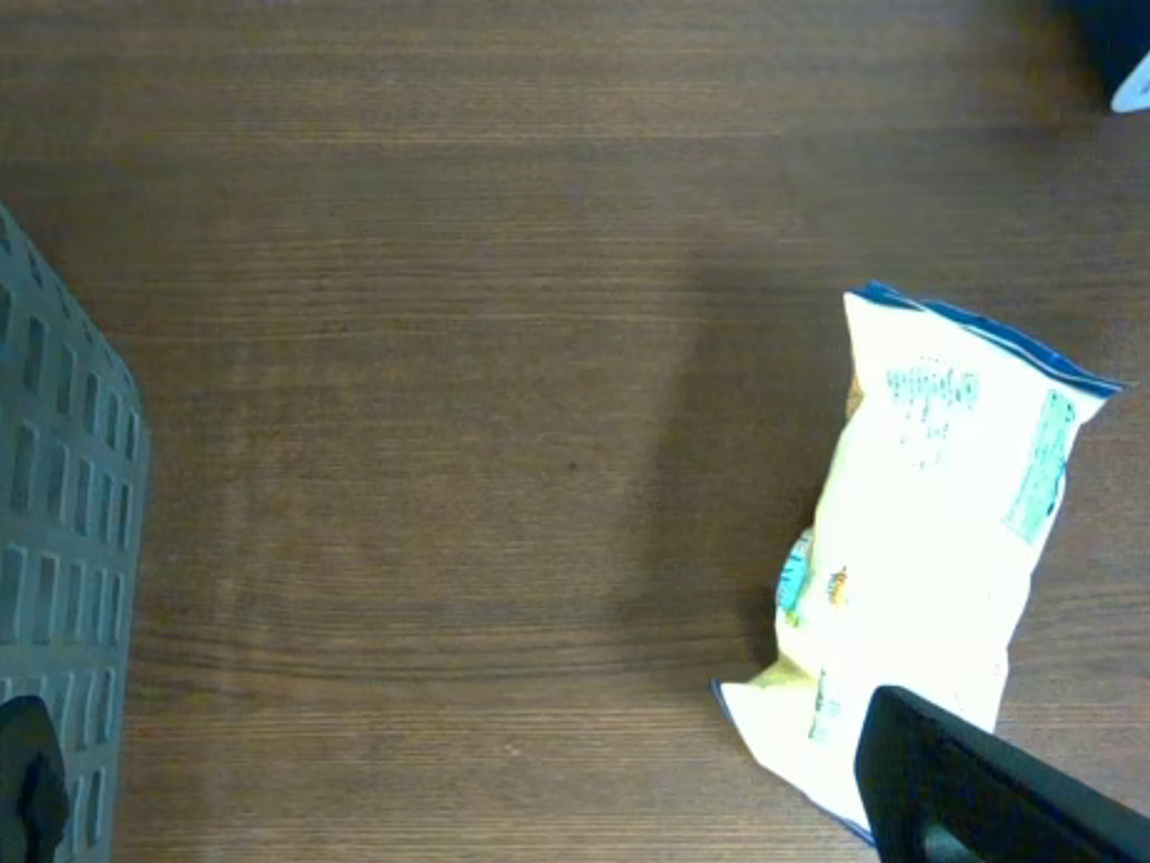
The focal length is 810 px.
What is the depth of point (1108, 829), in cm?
6.5
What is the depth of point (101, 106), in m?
0.44
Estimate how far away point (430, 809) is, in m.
0.35
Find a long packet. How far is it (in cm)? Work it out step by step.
Pixel: (914, 559)
Edges: (811, 798), (991, 322)
Size in the image = √((991 - 811)² + (798 - 322)²) = 509 px
Real size ≈ 20.4 cm
Distance from the camera = focal length · real size / size in the image = 810 · 20.4 / 509 = 32.5 cm
